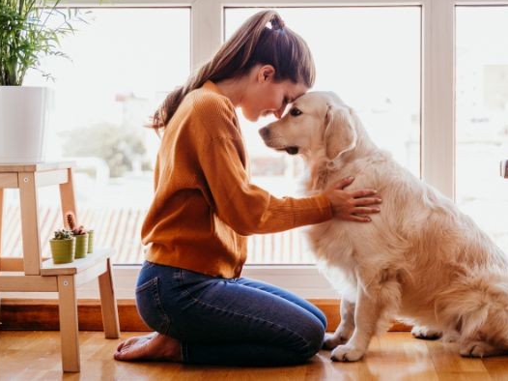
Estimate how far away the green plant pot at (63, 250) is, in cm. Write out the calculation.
Edge pixels: (62, 238), (62, 264)
Actual size ≈ 8.2 cm
Size in the image = 264 − 238 = 26 px
Focal length ≈ 730 px
Distance = focal length × actual size ÷ size in the image = 730 × 8.2 ÷ 26 = 230.2 cm
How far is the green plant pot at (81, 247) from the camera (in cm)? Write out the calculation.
Edge pixels: (81, 233), (80, 258)
Actual size ≈ 8.4 cm
Size in the image = √((81 − 80)² + (258 − 233)²) = 25 px
Distance = focal length × actual size ÷ size in the image = 730 × 8.4 ÷ 25 = 245.3 cm
